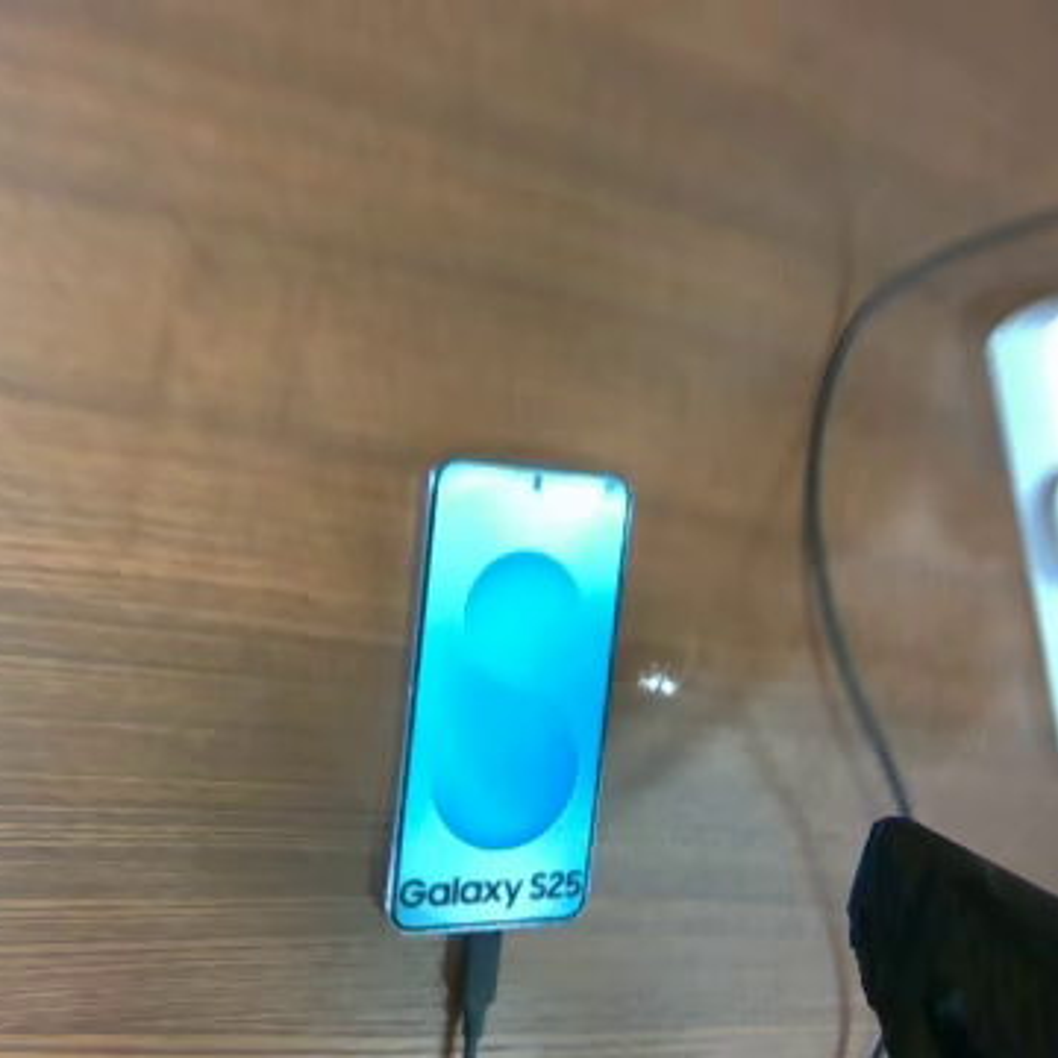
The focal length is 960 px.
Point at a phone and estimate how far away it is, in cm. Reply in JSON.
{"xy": [530, 524], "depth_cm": 29.8}
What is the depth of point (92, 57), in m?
0.251
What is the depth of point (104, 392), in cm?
25.7
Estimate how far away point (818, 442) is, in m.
0.349
